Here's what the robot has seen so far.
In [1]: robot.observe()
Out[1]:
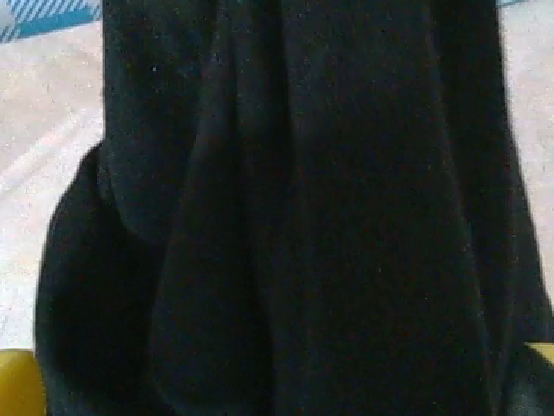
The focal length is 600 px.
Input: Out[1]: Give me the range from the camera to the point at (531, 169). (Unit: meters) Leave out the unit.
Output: 0.495
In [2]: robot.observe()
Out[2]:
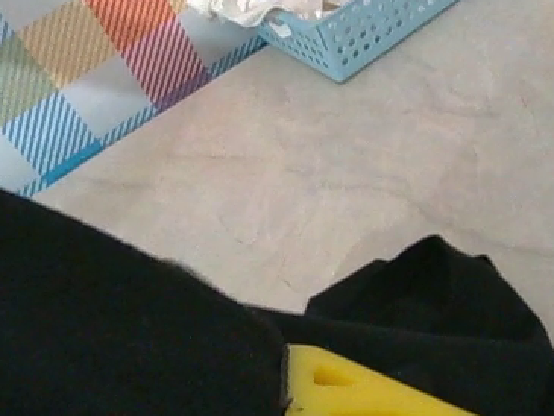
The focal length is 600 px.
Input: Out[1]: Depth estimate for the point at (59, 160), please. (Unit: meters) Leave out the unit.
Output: 0.529
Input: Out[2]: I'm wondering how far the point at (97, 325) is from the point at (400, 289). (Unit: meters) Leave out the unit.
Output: 0.348
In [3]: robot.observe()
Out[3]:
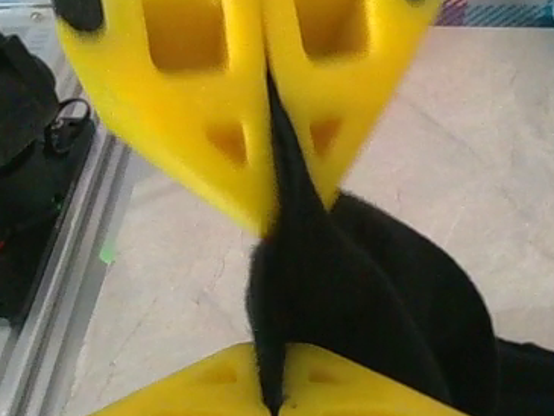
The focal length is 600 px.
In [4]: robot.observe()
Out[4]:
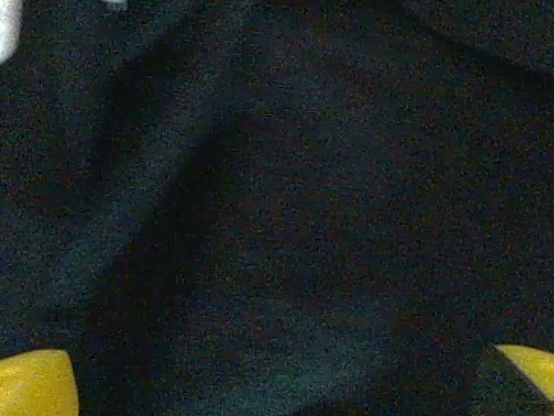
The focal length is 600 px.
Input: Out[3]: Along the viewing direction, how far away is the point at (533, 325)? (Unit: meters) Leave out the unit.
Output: 0.393
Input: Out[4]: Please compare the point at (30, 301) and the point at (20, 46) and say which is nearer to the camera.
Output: point at (20, 46)
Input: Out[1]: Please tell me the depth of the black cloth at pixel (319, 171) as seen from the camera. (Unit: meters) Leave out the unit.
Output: 0.068
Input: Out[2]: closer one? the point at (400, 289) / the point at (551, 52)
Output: point at (400, 289)
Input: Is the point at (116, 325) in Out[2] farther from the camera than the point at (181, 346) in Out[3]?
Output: No.
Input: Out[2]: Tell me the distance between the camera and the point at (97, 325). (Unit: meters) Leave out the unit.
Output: 0.071
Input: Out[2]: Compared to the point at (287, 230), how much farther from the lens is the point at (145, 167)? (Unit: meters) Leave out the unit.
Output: 0.147
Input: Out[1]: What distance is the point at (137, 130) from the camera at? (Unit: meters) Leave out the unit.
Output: 0.086
